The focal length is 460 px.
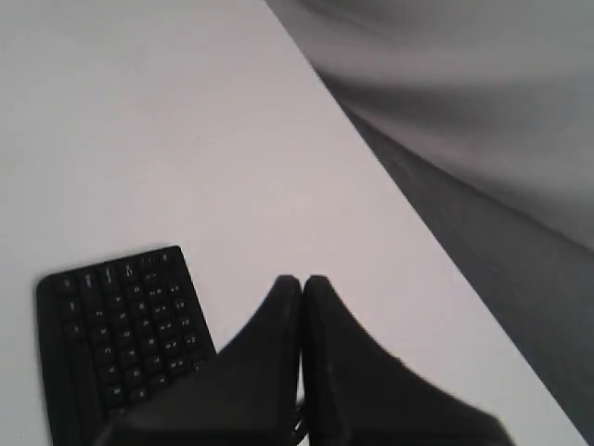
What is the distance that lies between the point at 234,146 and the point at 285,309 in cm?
57.7

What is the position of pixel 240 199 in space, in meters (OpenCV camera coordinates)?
(-0.073, -0.007, 0.602)

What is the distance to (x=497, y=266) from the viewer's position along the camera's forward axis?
2.816 ft

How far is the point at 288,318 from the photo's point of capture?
0.091 metres

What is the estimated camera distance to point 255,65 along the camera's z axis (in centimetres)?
78.3

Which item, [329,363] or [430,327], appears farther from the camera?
[430,327]

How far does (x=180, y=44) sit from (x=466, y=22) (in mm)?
464

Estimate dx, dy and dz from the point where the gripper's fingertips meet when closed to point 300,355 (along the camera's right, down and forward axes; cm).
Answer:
(-0.1, 0.0, -1.8)

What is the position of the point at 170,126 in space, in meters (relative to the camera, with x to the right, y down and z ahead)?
(-0.175, -0.108, 0.639)

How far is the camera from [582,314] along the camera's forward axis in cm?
73.4

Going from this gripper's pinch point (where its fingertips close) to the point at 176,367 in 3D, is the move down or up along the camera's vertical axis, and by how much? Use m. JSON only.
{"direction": "down", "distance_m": 0.122}

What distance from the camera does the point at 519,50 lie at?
2.328ft

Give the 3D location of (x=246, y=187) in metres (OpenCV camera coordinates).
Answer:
(-0.067, -0.023, 0.617)

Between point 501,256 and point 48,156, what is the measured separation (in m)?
0.753

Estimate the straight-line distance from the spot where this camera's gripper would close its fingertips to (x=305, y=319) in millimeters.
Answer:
26

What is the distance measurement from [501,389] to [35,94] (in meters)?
0.693

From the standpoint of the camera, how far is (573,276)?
739 mm

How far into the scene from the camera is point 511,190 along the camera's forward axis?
2.644ft

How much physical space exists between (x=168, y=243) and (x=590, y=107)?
2.011 ft

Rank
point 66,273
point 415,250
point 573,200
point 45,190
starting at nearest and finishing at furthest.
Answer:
1. point 66,273
2. point 45,190
3. point 415,250
4. point 573,200

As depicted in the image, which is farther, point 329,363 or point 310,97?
point 310,97

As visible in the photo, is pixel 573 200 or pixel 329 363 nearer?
pixel 329 363

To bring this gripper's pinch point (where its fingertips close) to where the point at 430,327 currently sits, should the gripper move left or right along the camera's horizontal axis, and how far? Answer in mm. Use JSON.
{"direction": "right", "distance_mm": 167}

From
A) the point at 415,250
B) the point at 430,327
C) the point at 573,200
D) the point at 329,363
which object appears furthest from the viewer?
the point at 573,200

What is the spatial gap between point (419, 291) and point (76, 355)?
0.408m

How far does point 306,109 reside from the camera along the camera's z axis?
75.7 cm

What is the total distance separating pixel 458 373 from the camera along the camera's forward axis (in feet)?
1.811
